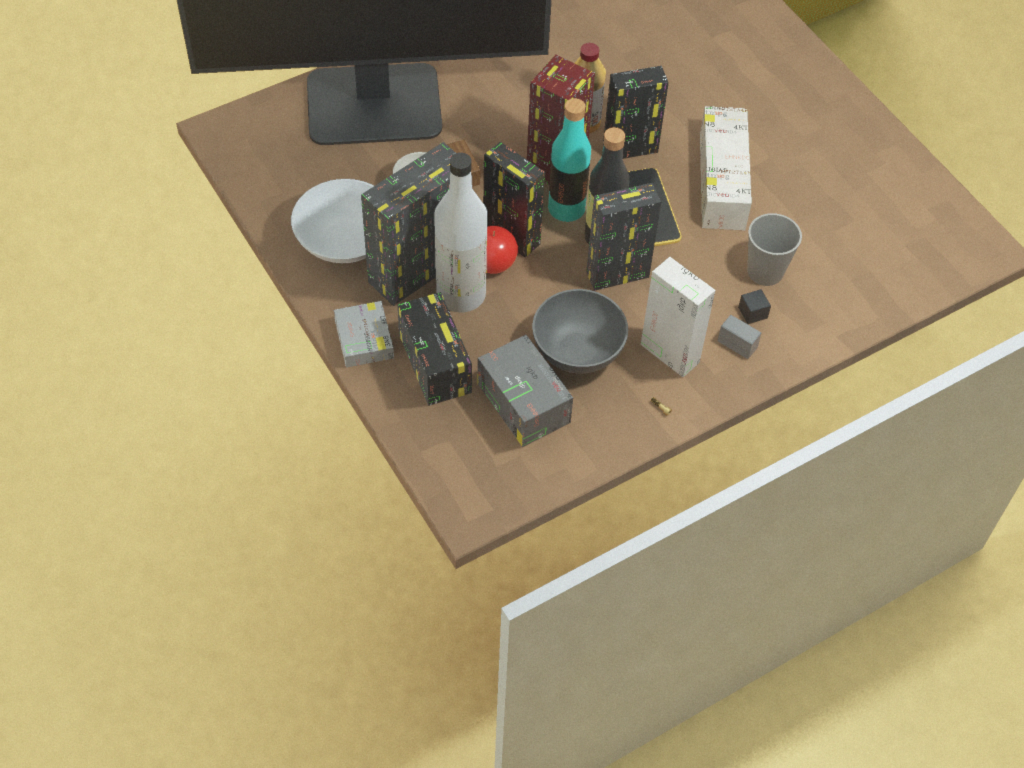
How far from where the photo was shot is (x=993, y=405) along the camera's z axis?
7.810ft

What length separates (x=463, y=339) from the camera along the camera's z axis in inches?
93.02

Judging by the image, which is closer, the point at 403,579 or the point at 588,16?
the point at 588,16

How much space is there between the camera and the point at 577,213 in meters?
2.486

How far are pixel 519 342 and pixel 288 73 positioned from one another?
5.311 ft

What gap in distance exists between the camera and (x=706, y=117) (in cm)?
253.8

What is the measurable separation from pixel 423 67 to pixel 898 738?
1.442 metres

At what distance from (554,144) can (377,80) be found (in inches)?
14.69

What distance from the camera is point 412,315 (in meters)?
2.288

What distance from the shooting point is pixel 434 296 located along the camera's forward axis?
230.9cm

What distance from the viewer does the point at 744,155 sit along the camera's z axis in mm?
2494

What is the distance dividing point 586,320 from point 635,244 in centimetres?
13.6

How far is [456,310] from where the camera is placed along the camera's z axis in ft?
7.832

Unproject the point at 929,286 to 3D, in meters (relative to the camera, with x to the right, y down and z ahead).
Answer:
(0.650, -0.152, 2.441)

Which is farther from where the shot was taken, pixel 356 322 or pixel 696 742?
pixel 696 742

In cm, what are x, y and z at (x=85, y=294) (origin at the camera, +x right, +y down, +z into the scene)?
(-89.4, -18.8, 328.5)
